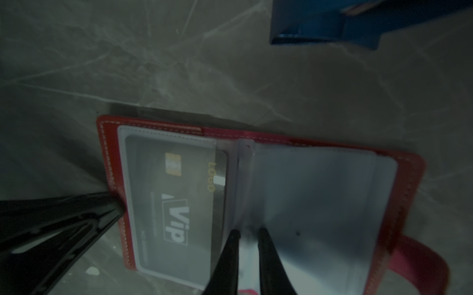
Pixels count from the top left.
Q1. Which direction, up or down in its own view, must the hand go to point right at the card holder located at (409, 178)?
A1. Up.

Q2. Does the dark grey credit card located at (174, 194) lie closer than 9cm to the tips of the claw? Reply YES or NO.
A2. YES.

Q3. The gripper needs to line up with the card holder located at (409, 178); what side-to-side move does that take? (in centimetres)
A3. Right 7.7cm.

